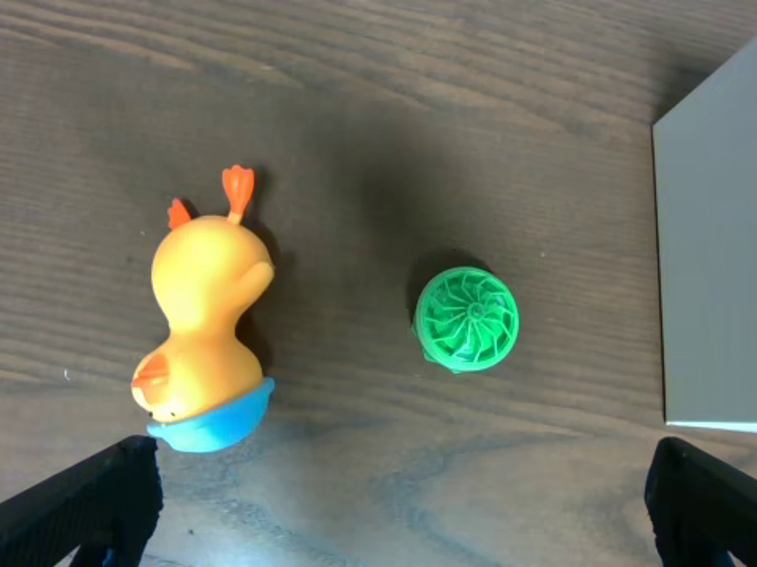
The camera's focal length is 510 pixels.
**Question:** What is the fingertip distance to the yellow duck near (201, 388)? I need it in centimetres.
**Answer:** 13.4 cm

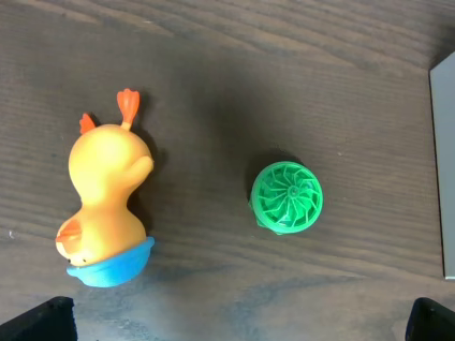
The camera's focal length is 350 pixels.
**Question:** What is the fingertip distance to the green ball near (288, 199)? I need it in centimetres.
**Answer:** 15.4 cm

